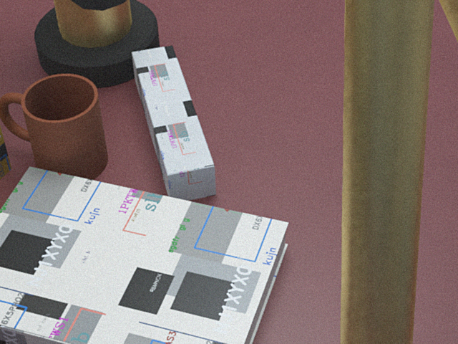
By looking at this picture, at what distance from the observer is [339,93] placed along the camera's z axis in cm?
93.4

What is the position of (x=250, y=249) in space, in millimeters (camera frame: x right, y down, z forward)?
(17, 63, 750)

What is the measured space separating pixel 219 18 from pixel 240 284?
40.6 centimetres

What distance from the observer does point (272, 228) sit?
0.766 m

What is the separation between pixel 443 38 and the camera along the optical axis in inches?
39.24

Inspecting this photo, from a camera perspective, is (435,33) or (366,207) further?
(435,33)

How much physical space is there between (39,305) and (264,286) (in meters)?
0.177

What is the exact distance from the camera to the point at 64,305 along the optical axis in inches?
28.09

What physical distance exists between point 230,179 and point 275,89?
0.139m

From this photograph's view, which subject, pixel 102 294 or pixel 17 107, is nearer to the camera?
pixel 102 294

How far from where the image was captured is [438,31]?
100.6 cm

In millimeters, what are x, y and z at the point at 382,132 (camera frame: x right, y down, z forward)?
(76, -20, 455)

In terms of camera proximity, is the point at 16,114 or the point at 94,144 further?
the point at 16,114

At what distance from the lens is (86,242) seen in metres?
0.760

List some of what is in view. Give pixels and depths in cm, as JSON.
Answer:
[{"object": "mug", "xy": [62, 138], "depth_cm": 80.6}]

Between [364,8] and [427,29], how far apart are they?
33 millimetres

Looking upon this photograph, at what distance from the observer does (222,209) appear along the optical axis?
78.3 cm

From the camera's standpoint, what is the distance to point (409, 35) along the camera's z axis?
431 millimetres
